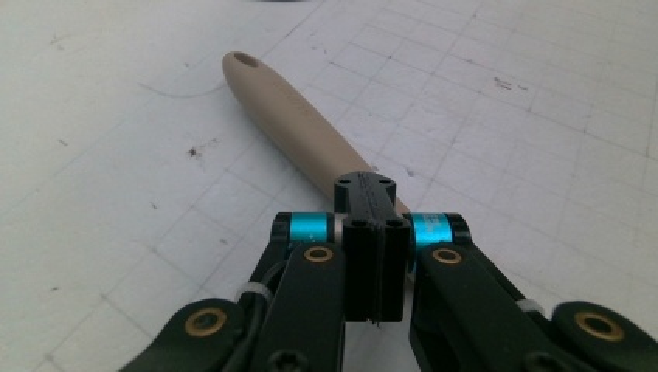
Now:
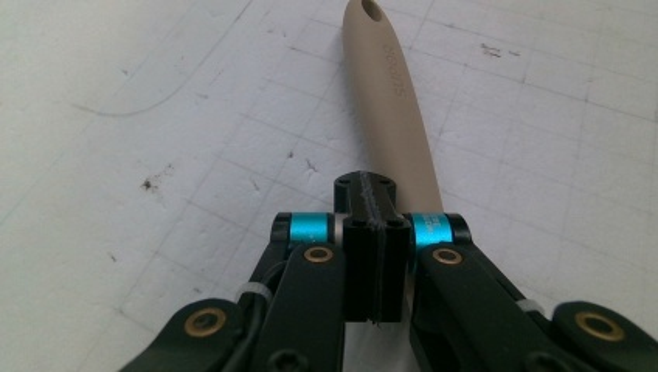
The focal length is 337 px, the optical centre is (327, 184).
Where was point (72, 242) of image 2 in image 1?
[121, 189]
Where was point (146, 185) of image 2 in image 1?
[192, 152]
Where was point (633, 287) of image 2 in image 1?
[619, 289]
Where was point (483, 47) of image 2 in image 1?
[496, 80]
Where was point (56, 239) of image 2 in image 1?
[108, 185]
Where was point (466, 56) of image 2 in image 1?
[480, 85]
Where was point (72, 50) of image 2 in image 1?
[145, 43]
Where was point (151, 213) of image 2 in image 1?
[192, 174]
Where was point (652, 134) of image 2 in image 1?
[642, 165]
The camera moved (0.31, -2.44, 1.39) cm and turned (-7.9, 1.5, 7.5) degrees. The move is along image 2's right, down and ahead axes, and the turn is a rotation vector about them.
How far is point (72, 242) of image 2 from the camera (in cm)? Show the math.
Same point in image 1: (121, 189)
Lens distortion: small
With the camera's turn undone = (121, 189) rotated by (7.9, -1.5, -7.5) degrees = (108, 170)
Disparity in y = 170 - 242 = -72 px
Pixels from centre = 170 - 184 = -14 px
Depth = (focal length * move down - pixels from centre * move ahead) / disparity = (337 * (-2.44) - (-14) * 1.39) / (-72) = (-822.28 - (-19.46)) / (-72) = -802.82 / (-72) = 11.2 cm
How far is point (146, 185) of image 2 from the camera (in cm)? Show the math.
Same point in image 1: (192, 152)
Lens distortion: small
With the camera's turn undone = (192, 152) rotated by (7.9, -1.5, -7.5) degrees = (173, 123)
Disparity in y = 123 - 185 = -62 px
Pixels from centre = 123 - 184 = -61 px
Depth = (focal length * move down - pixels from centre * move ahead) / disparity = (337 * (-2.44) - (-61) * 1.39) / (-62) = (-822.28 - (-84.79)) / (-62) = -737.49 / (-62) = 11.9 cm
